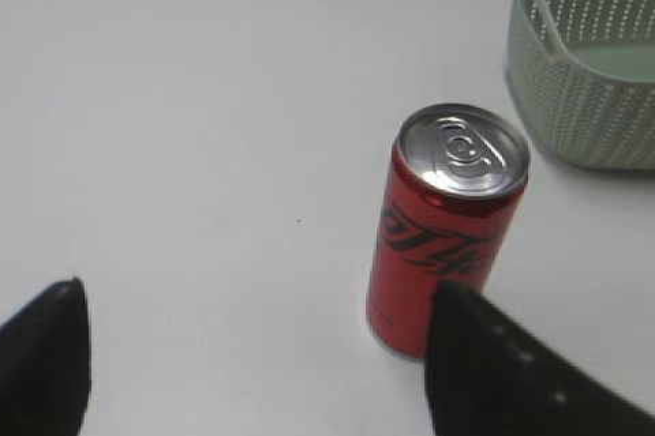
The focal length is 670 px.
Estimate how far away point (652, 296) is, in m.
0.397
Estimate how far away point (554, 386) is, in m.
0.083
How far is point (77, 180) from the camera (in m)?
0.449
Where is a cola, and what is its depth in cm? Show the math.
Pixel: (445, 232)
Edges: (380, 221), (501, 242)
Size in pixels = √((501 − 380)² + (242 − 221)²) = 123 px
True size ≈ 5.2 cm
Depth = focal length × true size ÷ size in pixels = 670 × 5.2 ÷ 123 = 28.3 cm
